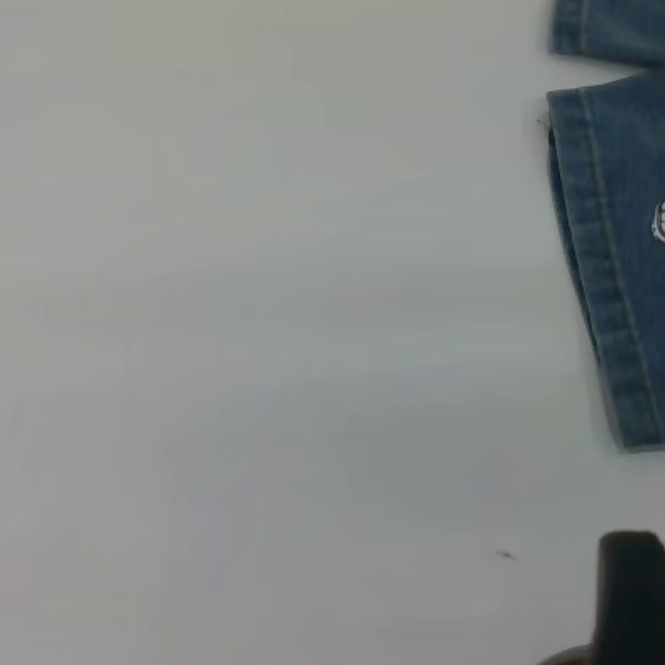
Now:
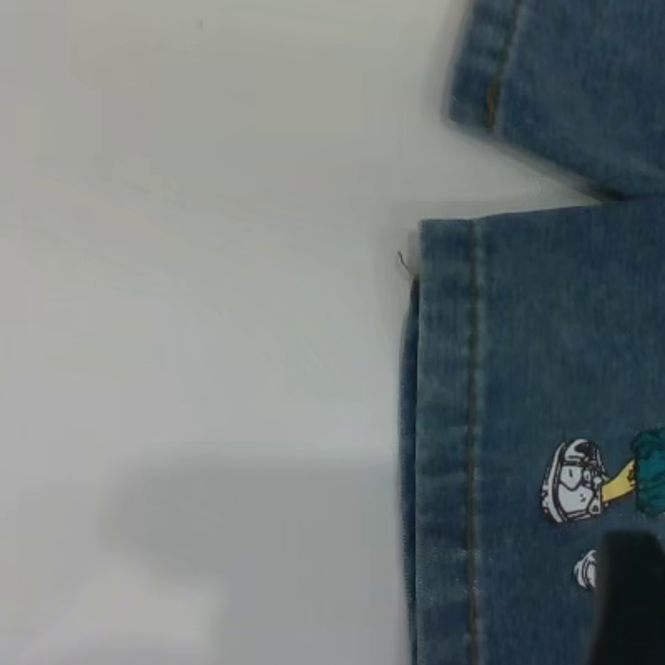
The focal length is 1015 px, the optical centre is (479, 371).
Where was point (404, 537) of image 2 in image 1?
[569, 264]
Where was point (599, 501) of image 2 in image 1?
out of view
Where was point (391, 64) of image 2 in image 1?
[511, 35]
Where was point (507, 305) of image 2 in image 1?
[608, 133]
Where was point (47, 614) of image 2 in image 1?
[366, 318]
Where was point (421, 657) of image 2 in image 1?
[593, 318]
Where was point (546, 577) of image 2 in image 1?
[664, 270]
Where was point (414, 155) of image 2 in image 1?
[534, 76]
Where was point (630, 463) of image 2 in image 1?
out of view
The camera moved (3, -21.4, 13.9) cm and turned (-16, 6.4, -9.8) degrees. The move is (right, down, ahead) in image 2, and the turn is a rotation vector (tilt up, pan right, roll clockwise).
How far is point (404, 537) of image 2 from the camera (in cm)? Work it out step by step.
Match in image 1: (569, 264)
Lens distortion: small
Without the rotation = (569, 264) rotated by (16, -6.4, 9.8) degrees = (501, -28)
Disparity in y = -28 − 537 = -565 px
Pixels from centre = -28 − 371 = -399 px
Depth = (focal length × move down − pixels from centre × move ahead) / disparity = (1015 × (-21.4) − (-399) × 13.9) / (-565) = (-21721 − (-5546.1)) / (-565) = -16174.9 / (-565) = 28.6 cm
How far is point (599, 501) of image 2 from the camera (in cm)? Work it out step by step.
Match in image 1: out of view, so can't triangulate
Depth ≈ 29.4 cm
